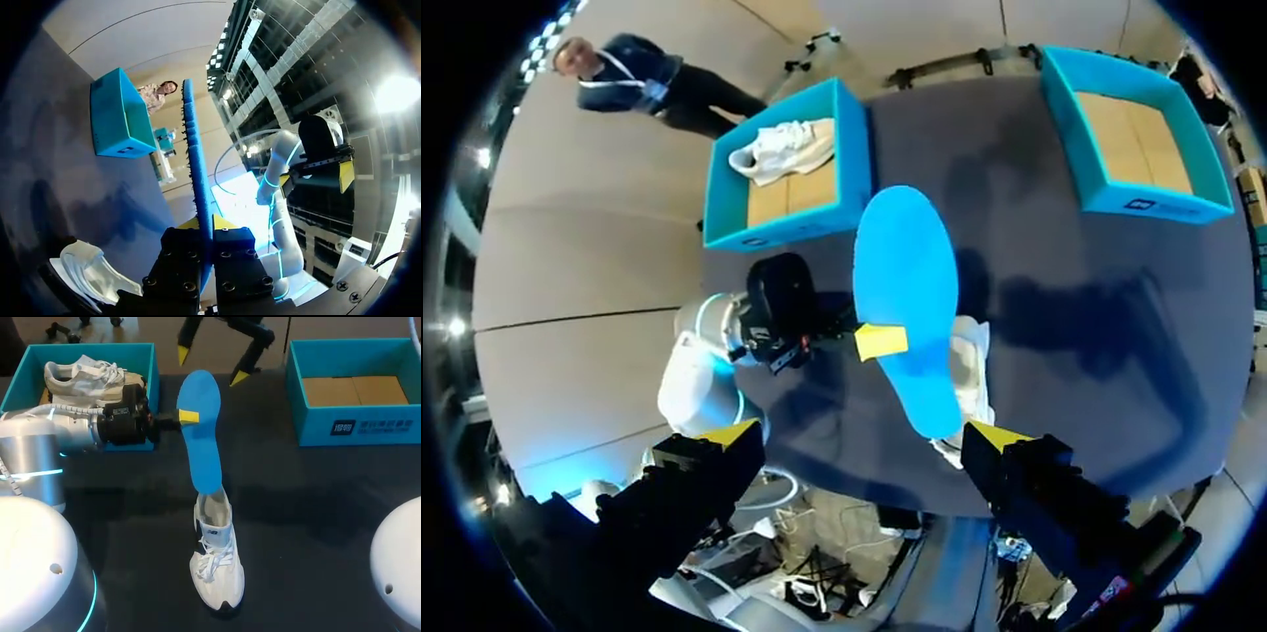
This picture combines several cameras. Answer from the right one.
### Who's closer to the camera, the insole at 908,296 or the surface at 695,272?
The insole at 908,296 sits closer.

### Is it the surface at 745,131 or the surface at 736,453 that's farther from the camera?
That's the surface at 745,131.

### Give me the range from the camera to the surface at 693,318.
Estimated at 333 millimeters.

